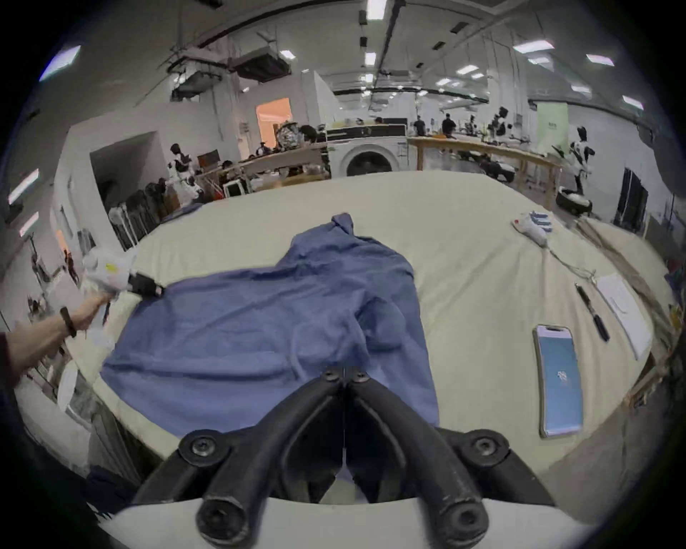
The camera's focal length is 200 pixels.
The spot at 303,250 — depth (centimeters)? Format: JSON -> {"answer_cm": 37.5}
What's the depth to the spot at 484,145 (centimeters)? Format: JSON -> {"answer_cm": 114.9}
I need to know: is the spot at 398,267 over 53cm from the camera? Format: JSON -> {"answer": false}
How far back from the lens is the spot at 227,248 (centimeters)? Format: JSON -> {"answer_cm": 49.8}
